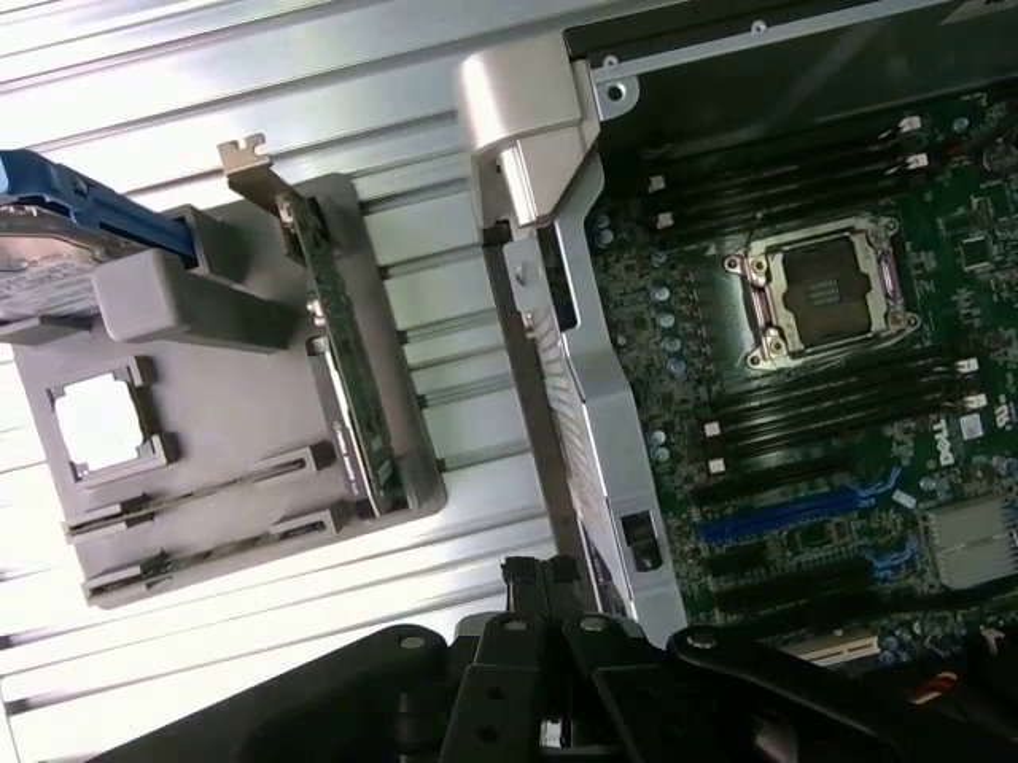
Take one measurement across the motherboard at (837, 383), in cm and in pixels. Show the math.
True span ≈ 30.6 cm
Edge pixels: (797, 134), (883, 665)
Span in the image = √((883 - 797)² + (665 - 134)²) = 538 px
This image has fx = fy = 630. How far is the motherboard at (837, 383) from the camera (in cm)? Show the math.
Distance = focal length · true span / span in the image = 630 · 30.6 / 538 = 35.8 cm
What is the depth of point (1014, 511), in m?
0.358
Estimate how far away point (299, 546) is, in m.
0.360
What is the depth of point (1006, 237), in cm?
35.5
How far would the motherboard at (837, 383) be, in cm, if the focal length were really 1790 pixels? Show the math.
Distance = focal length · true span / span in the image = 1790 · 30.6 / 538 = 101.8 cm
